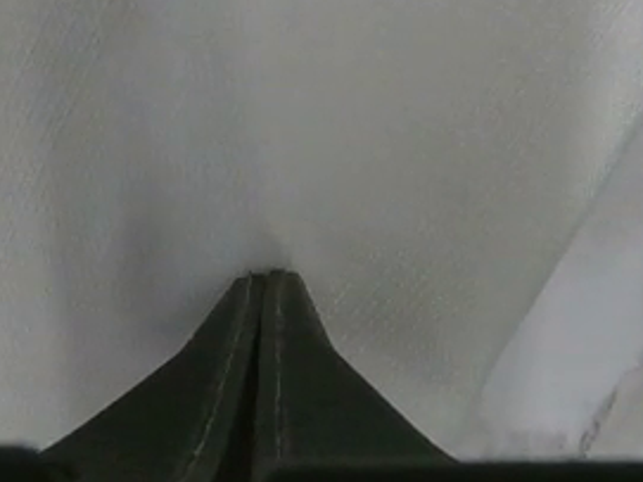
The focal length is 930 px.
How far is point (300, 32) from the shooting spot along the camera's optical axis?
0.133 meters

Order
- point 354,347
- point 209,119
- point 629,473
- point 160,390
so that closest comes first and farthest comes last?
point 629,473 → point 160,390 → point 209,119 → point 354,347

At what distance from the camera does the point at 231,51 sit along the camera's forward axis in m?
0.132

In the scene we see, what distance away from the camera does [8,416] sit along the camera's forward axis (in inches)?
5.92

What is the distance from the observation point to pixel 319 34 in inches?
5.26

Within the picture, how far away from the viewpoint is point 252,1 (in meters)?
0.130

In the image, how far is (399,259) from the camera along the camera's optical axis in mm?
152

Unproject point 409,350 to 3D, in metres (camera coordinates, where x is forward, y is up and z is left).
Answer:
(0.161, -0.018, -0.015)

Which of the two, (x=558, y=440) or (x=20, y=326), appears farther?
(x=558, y=440)

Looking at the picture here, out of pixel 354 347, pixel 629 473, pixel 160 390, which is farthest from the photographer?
pixel 354 347

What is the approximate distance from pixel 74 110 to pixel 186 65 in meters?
0.017

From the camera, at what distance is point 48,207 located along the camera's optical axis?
5.40 inches

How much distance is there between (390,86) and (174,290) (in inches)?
1.82

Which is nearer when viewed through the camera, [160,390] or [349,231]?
[160,390]

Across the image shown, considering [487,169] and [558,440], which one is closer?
[487,169]

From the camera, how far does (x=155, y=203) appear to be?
0.140 m

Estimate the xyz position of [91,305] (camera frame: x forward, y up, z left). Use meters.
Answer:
(0.145, -0.010, 0.036)

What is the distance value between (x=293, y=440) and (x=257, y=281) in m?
0.057

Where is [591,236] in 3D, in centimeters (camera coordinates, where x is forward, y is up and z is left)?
(15.9, 0.1, -4.6)

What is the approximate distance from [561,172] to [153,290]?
0.068m

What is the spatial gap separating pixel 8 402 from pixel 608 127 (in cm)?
10.6

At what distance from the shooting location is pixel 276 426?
8.6 centimetres

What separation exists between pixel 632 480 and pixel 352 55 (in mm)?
108
